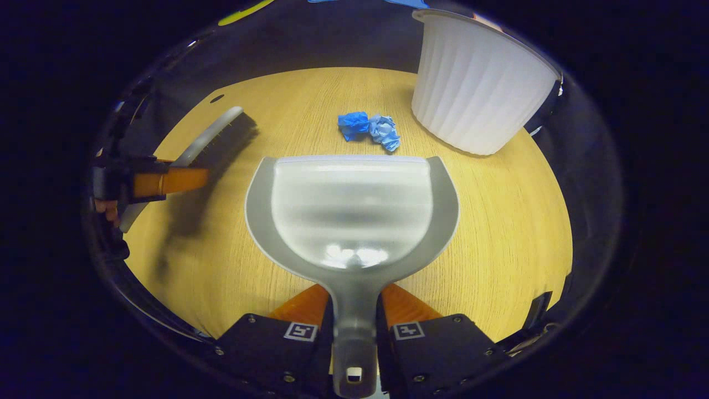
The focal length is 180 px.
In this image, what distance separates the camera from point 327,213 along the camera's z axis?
163mm

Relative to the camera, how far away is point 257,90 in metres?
0.28

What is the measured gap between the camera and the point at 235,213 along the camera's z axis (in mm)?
166

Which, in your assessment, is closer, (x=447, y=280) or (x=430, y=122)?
(x=447, y=280)

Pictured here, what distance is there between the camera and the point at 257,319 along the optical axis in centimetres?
6.4

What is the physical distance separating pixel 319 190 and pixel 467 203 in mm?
164

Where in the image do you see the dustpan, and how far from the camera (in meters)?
(352, 213), 0.163 meters

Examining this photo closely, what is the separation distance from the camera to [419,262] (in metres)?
0.13

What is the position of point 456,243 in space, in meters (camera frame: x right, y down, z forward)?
(0.102, 0.045, 0.156)

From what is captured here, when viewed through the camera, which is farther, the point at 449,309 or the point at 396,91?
the point at 396,91

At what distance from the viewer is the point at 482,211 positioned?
170 mm

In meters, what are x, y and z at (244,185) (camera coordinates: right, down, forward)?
(-0.132, -0.025, 0.181)

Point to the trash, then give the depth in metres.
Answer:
[369, 129], 0.189 metres

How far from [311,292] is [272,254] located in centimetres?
4.5

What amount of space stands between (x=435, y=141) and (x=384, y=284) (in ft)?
0.69

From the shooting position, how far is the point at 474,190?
18.2cm

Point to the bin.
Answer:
[476,88]

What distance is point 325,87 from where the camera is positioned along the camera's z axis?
0.884 feet

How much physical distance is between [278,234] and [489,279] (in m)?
0.23

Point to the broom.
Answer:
[214,136]

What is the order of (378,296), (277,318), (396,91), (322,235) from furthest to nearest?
1. (396,91)
2. (322,235)
3. (378,296)
4. (277,318)
